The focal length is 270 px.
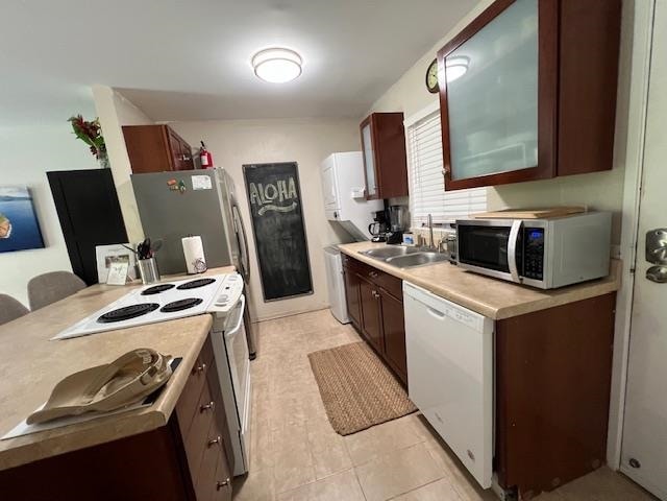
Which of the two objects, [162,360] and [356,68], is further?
[356,68]

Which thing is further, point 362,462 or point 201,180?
point 201,180

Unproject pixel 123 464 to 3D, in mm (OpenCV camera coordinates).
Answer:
(-525, 536, 673)

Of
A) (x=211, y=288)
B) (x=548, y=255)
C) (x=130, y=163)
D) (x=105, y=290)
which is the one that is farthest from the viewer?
(x=130, y=163)

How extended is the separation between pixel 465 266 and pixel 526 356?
19.7 inches

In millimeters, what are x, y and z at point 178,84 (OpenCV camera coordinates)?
(-1223, -1313, 2125)

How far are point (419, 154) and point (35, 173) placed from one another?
412cm

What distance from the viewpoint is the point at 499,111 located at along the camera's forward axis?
47.9 inches

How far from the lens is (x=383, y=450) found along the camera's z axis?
147 centimetres

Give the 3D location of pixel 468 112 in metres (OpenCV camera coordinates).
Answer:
(0.70, -0.71, 1.39)

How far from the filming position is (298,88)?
2.40 metres

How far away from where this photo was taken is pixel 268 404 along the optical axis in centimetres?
191

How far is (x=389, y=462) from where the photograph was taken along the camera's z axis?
1.39 m

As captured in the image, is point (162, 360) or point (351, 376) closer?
point (162, 360)

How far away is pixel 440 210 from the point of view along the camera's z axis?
2.24 m

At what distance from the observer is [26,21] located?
4.44 feet

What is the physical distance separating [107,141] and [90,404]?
2.32 m

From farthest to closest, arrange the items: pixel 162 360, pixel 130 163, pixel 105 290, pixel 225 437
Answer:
pixel 130 163
pixel 105 290
pixel 225 437
pixel 162 360

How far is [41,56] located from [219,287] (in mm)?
1791

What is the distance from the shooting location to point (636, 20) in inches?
38.3

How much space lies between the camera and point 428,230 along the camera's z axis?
234 cm

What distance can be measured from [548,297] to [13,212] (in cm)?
479

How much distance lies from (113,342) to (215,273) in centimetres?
105
